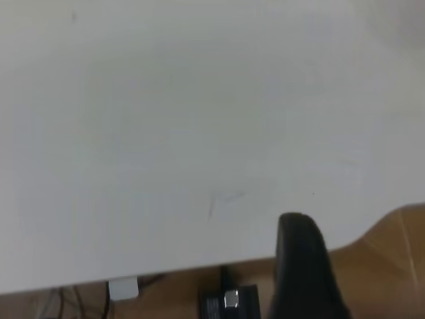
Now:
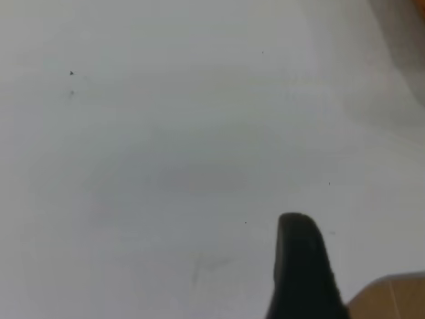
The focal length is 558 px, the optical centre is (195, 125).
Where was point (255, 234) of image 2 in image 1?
[268, 165]
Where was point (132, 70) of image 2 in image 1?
out of view
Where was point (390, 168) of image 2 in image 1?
[410, 93]
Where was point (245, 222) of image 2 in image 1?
[257, 153]
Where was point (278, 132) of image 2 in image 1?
[292, 55]
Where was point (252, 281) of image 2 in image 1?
[265, 214]
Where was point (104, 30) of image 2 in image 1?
out of view
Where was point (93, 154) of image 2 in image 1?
[97, 83]
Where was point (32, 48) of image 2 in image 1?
out of view
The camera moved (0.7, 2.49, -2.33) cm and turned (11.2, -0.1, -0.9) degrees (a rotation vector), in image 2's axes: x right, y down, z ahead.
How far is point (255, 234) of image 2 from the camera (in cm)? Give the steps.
In image 1: (268, 165)
Lens distortion: small
Without the rotation = (268, 165) rotated by (-11.2, 0.1, 0.9) degrees = (270, 279)
Disparity in y = 279 - 234 = 45 px
Pixels from centre = 279 - 125 = 154 px
Depth = (focal length · move down - pixels from centre · move ahead) / disparity = (558 · 2.49 - 154 · (-2.33)) / 45 = (1389.42 - (-358.82)) / 45 = 1748.24 / 45 = 38.8 cm
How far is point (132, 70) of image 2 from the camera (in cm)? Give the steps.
In image 1: out of view, so can't triangulate
Estimated depth ≈ 45.4 cm
